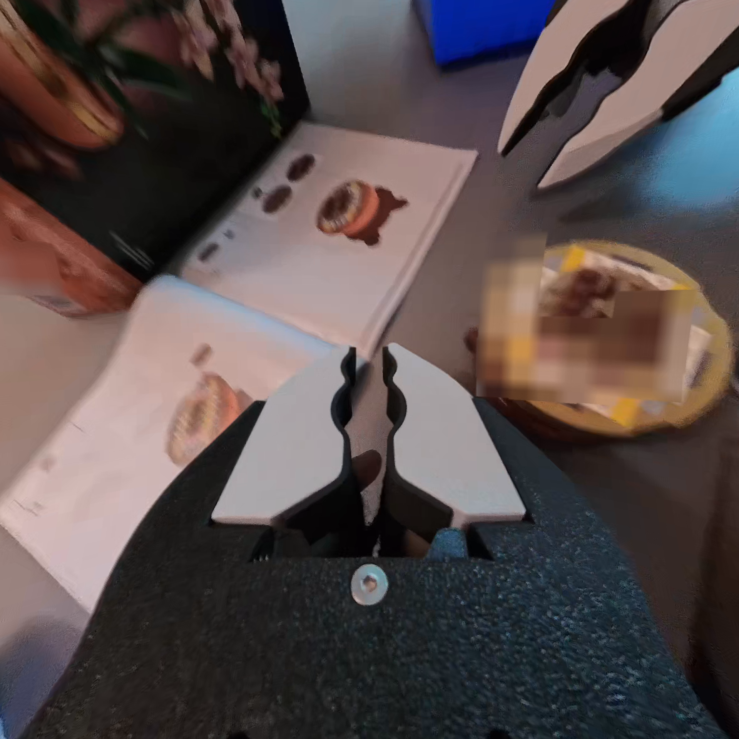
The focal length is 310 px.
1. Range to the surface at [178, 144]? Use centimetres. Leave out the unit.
22.7
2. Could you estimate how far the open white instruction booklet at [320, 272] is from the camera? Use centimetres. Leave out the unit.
23.2
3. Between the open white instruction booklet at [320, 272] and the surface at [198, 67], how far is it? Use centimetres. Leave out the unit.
16.1
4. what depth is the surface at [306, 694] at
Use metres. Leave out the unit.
0.039
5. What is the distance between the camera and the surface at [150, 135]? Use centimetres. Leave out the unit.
21.1
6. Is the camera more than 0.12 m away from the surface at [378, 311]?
yes
